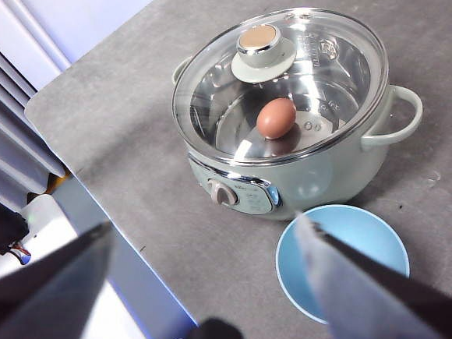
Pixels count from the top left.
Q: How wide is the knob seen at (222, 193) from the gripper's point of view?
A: Roughly 1.3 inches.
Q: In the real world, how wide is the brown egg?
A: Roughly 2.1 inches.
